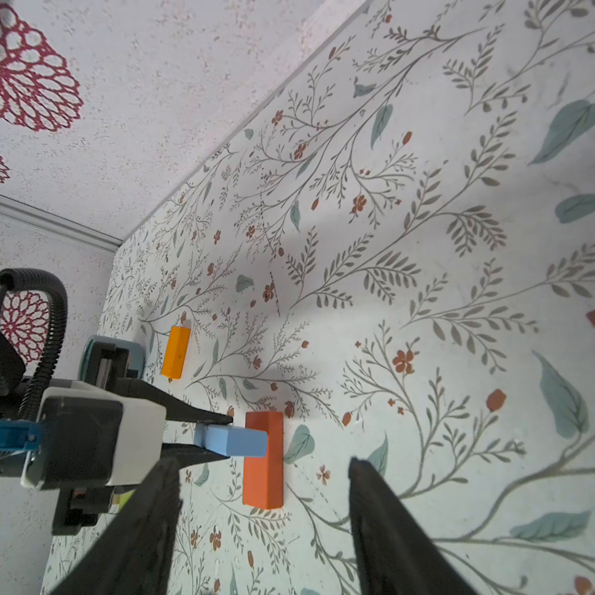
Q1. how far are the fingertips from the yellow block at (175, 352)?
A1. Approx. 32.3 centimetres.

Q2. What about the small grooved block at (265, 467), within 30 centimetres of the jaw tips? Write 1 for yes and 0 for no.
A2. 1

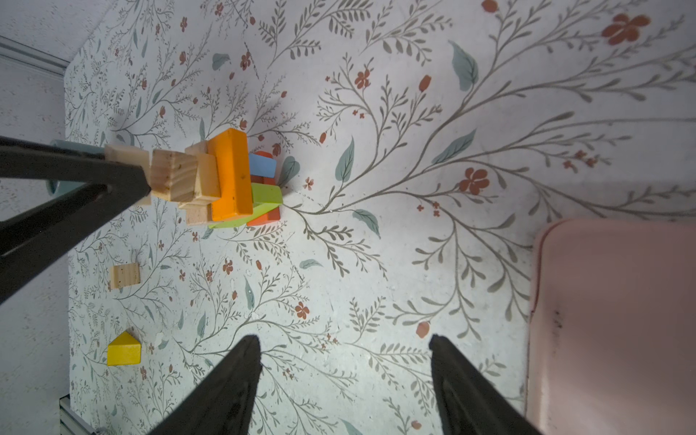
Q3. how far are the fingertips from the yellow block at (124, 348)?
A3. Approx. 43.5 centimetres.

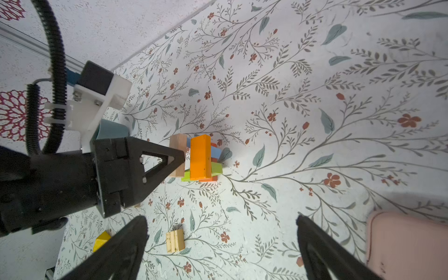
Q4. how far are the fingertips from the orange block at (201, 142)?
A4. Approx. 13.9 centimetres.

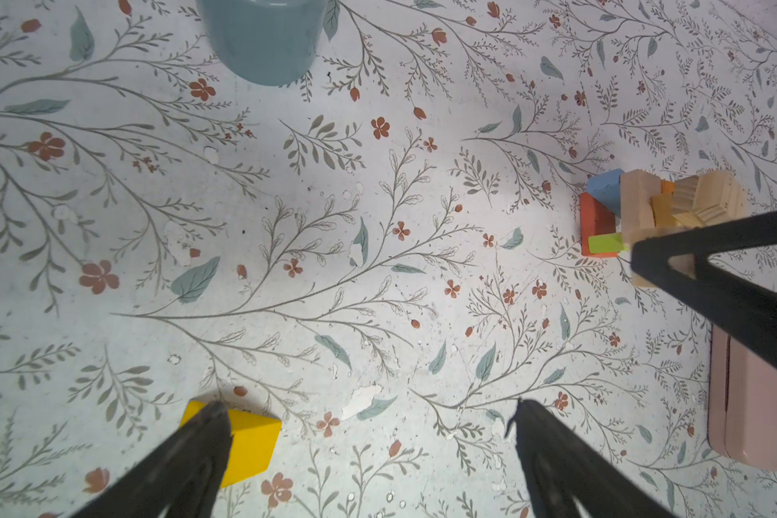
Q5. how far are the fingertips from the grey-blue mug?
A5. Approx. 18.2 centimetres.

